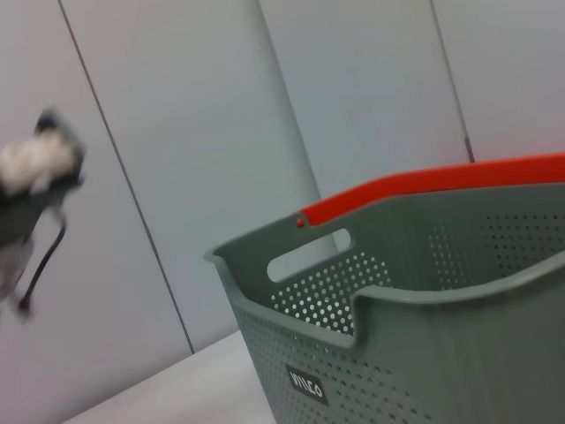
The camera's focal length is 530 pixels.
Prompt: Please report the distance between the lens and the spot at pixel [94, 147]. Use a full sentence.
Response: The distance from the camera to the spot at pixel [94, 147] is 790 millimetres.

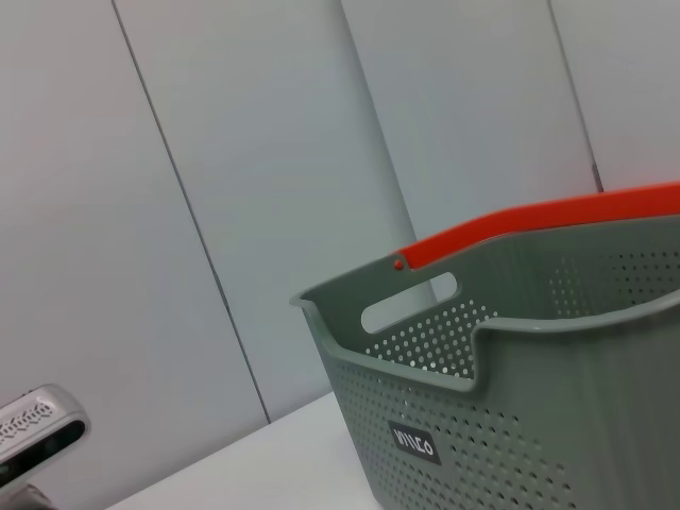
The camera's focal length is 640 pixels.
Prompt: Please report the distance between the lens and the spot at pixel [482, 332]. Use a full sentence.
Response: The distance from the camera to the spot at pixel [482, 332] is 295 millimetres.

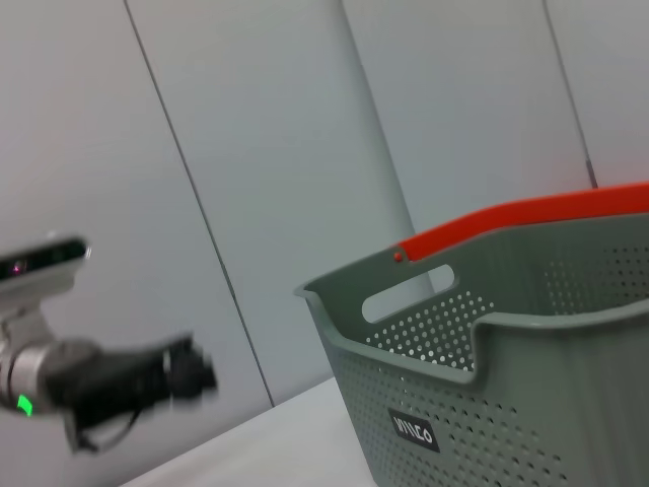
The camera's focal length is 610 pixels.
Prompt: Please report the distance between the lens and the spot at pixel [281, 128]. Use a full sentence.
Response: The distance from the camera to the spot at pixel [281, 128] is 886 millimetres.

